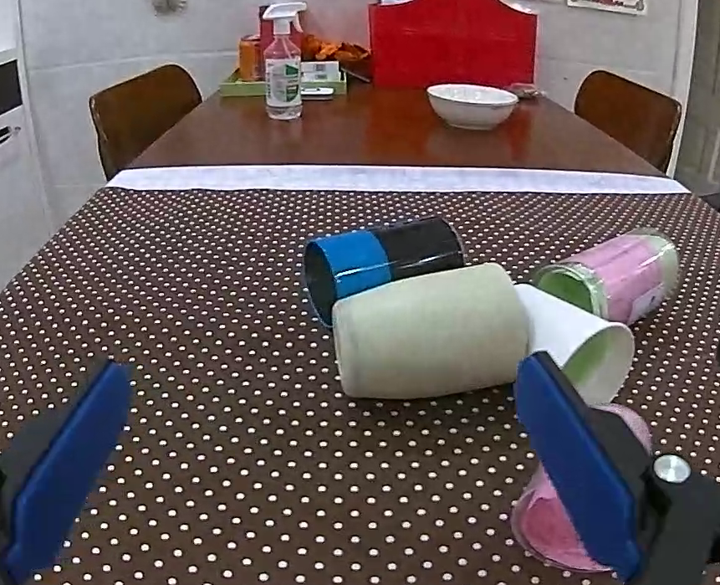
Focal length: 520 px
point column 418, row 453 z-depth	29cm.
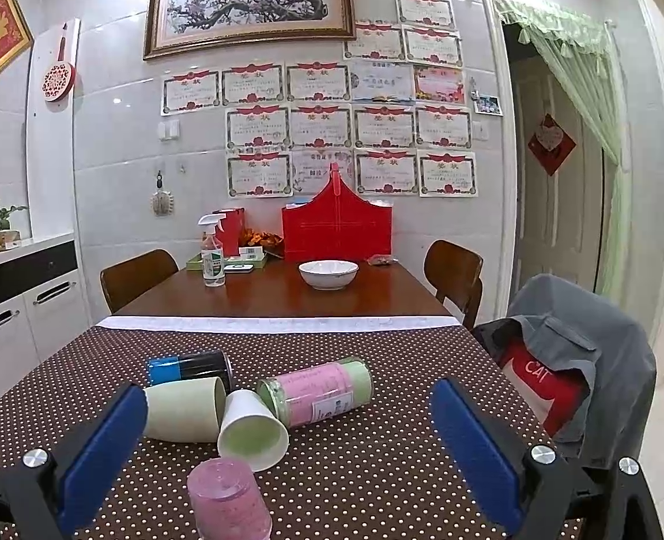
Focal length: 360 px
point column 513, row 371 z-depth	75cm.
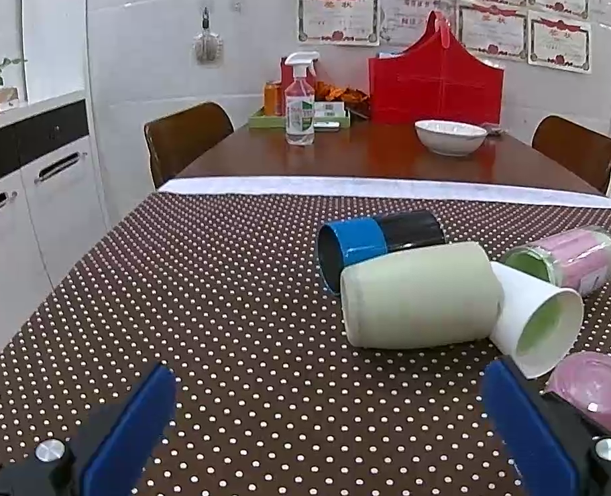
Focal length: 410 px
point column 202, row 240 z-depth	48cm.
